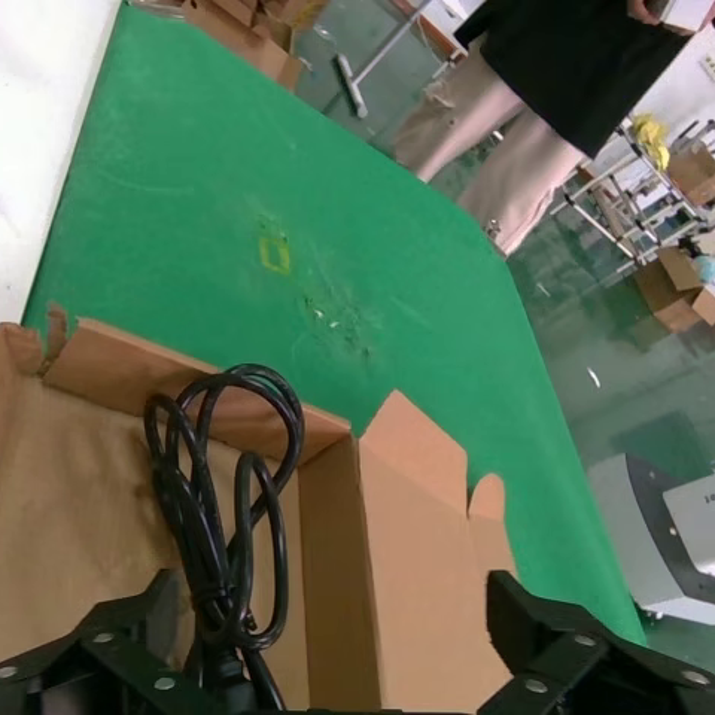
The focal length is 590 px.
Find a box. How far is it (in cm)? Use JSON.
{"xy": [678, 298], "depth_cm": 439.2}
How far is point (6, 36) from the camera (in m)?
0.437
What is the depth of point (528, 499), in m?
0.549
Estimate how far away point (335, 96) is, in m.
2.896
